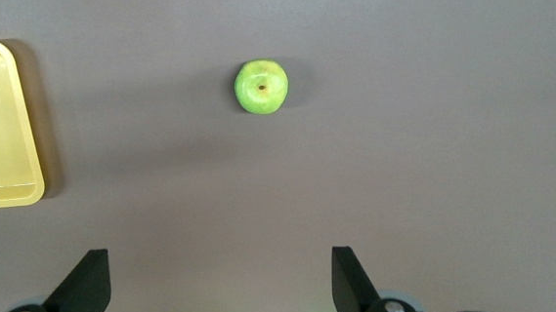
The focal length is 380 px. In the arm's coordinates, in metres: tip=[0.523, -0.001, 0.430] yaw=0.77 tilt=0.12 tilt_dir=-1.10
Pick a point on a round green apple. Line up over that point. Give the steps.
Round green apple: at (261, 82)
Spot straight below the gripper: (244, 99)
Gap right in the picture: about 0.024 m
Gap up in the picture: about 0.024 m
Picture right, in the arm's axes = (cos(yaw), sin(yaw)) = (cos(0.77), sin(0.77)) = (0.718, 0.696)
Picture up, in the arm's axes = (-sin(yaw), cos(yaw)) = (-0.696, 0.718)
Move = gap right * picture right + gap up * picture up = 0.024 * (0.718, 0.696) + 0.024 * (-0.696, 0.718) = (0.001, 0.034) m
Target = tip + move = (0.523, -0.001) + (0.001, 0.034) = (0.524, 0.033) m
Length of the move = sqrt(0.001^2 + 0.034^2) = 0.034 m
Lined up before the move (within 0.02 m)? 0.034 >= 0.02, so no
